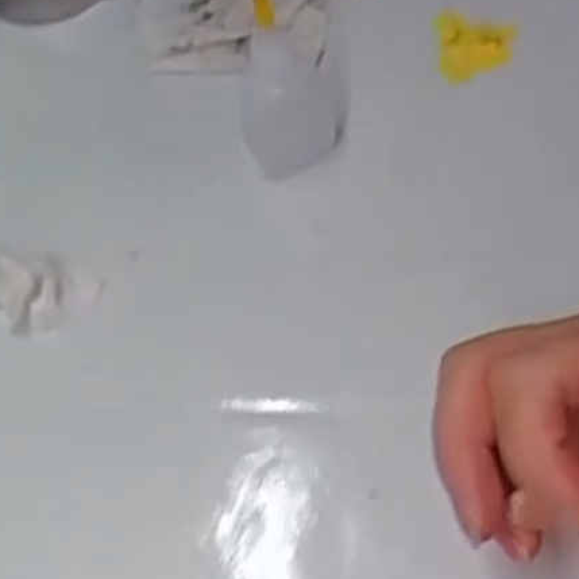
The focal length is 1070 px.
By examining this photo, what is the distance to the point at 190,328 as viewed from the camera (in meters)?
0.40

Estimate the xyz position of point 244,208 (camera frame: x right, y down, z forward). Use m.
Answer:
(-0.017, -0.032, 0.418)

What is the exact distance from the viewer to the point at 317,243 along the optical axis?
1.410 feet

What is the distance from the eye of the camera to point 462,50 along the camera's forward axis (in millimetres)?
431

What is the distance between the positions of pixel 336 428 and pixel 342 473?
16mm

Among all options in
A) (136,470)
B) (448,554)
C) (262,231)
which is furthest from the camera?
(262,231)

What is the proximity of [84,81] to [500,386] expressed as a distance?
249mm

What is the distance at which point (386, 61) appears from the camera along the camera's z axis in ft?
1.40

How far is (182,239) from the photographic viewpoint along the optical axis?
16.39 inches

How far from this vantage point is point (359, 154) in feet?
1.40

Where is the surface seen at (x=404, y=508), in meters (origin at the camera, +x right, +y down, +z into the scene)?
(0.037, 0.071, 0.350)

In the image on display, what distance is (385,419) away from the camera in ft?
1.20

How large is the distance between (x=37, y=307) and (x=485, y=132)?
0.622 feet

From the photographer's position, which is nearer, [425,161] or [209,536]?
[209,536]

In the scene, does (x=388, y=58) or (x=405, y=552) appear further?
(x=388, y=58)

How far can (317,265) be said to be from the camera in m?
0.41

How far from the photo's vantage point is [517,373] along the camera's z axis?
0.920 feet

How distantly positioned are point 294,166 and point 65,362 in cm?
11.4

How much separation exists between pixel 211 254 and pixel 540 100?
149 millimetres

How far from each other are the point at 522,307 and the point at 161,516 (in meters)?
0.17

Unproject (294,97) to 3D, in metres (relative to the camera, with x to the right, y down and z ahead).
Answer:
(0.002, -0.069, 0.385)

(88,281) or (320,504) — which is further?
(88,281)

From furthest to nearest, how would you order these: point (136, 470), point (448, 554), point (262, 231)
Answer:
point (262, 231) > point (136, 470) > point (448, 554)
